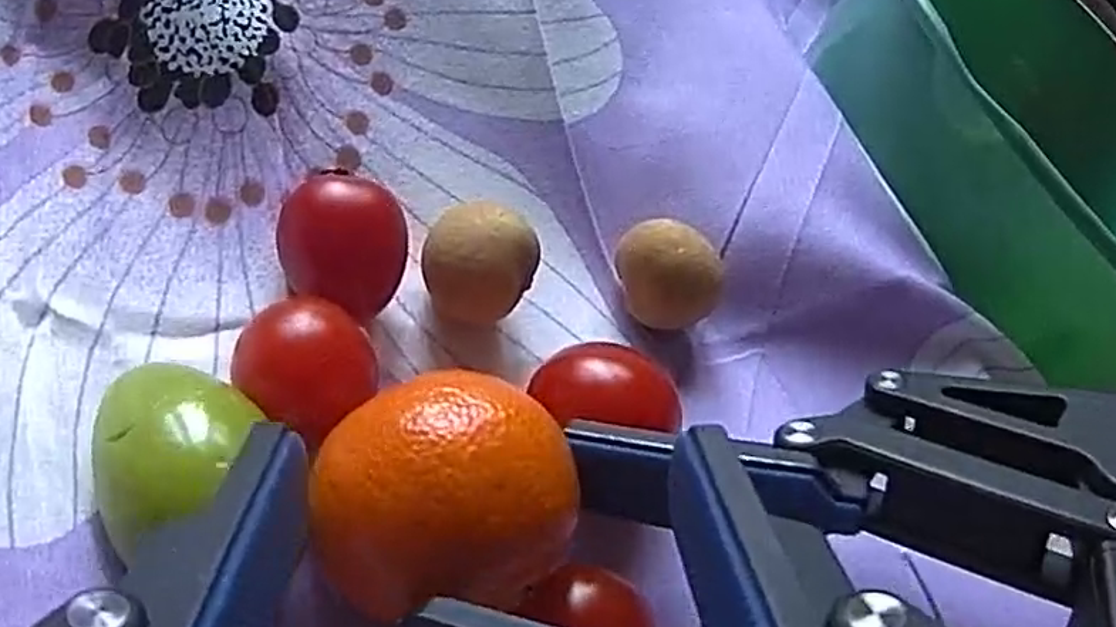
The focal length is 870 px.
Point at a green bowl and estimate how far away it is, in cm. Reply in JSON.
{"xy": [1017, 134], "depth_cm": 19.4}
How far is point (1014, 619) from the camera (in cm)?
16.8
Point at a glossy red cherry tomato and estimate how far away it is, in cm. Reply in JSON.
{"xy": [339, 223], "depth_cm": 17.0}
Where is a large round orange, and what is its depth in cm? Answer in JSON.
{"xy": [448, 486], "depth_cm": 12.4}
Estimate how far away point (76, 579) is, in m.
0.120
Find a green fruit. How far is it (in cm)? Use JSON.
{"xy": [172, 428], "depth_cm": 12.2}
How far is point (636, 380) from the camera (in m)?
0.169
